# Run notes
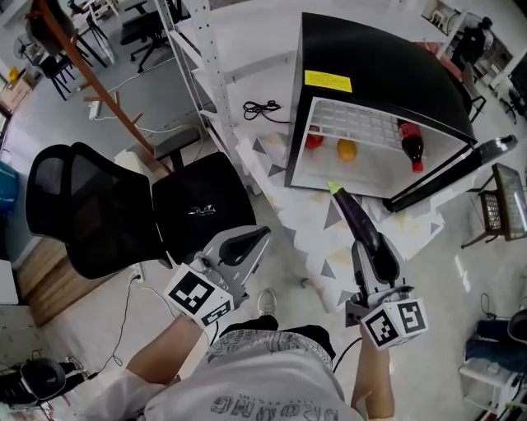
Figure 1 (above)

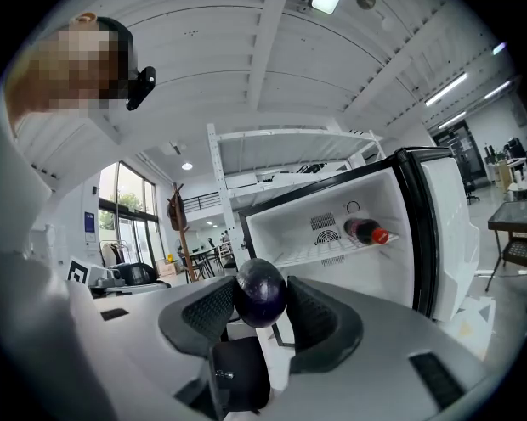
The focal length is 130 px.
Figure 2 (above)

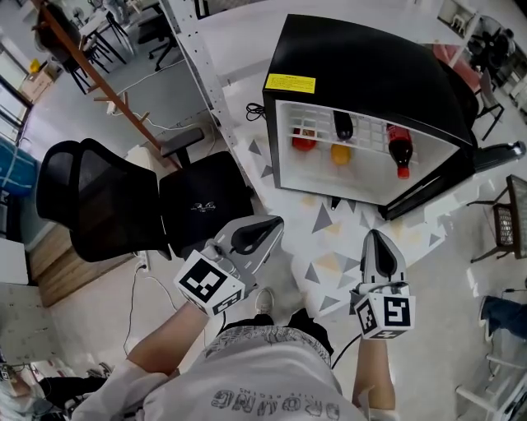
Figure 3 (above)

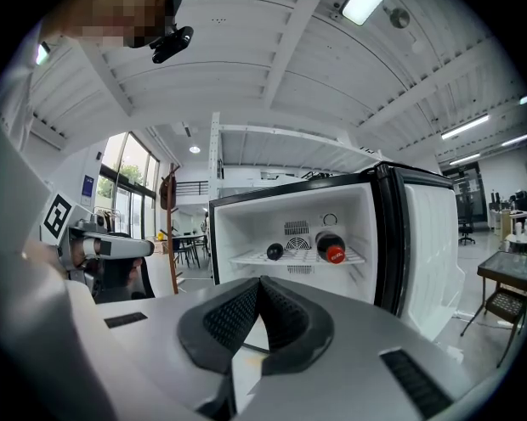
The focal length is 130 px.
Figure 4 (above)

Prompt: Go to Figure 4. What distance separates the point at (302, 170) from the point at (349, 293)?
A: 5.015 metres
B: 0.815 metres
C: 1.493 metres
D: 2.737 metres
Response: C

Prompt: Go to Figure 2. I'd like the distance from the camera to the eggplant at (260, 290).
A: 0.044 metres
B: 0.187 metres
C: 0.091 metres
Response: C

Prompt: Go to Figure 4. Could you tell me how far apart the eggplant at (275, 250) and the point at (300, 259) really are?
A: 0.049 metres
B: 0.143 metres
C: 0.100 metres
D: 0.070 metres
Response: D

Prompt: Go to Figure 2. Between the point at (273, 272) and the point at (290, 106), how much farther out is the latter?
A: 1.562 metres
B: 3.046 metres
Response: A

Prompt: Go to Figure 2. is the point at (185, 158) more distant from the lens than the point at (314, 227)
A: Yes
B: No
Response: A

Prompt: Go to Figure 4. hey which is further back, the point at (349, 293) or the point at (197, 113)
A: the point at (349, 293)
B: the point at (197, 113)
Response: B

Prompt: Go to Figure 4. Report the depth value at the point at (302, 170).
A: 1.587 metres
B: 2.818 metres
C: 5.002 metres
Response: A

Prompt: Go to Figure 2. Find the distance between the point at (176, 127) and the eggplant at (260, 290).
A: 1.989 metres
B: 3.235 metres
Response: A

